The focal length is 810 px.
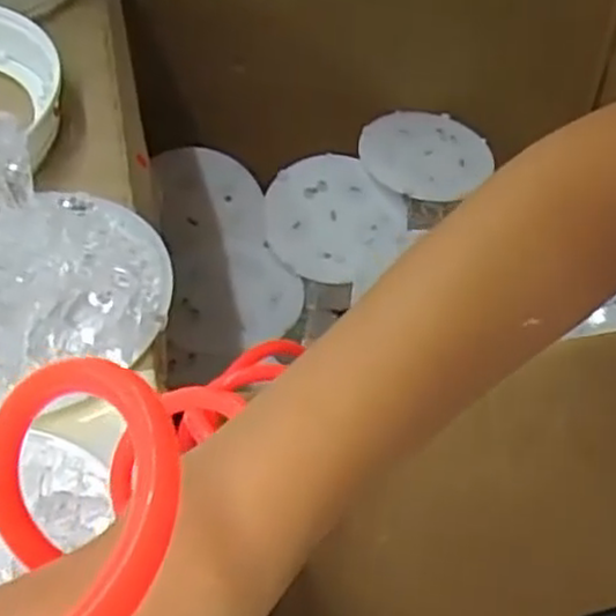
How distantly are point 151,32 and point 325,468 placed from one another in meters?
0.600

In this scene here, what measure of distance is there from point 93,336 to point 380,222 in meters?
0.405

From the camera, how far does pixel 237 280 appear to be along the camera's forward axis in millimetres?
737

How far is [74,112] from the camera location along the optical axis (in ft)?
1.645

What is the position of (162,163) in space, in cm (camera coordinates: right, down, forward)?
(-12.6, -13.0, 74.1)

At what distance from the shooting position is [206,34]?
2.361ft

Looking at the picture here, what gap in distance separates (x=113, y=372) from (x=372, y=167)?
61.3 centimetres

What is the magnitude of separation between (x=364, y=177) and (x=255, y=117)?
133 millimetres

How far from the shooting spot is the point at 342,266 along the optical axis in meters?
0.730

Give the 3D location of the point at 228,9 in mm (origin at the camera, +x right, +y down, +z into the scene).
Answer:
(-67, -256, 697)

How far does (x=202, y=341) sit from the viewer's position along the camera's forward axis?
2.279 feet

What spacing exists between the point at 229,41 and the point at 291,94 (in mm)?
90

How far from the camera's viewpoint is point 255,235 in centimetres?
75.8

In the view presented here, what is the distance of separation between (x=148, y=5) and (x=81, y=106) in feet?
0.732

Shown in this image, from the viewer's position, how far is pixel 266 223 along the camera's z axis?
76.1 centimetres

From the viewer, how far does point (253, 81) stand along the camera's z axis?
2.542 feet

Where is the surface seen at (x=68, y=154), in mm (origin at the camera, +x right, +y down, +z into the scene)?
(-136, -90, 491)

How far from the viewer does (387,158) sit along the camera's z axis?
2.517 ft
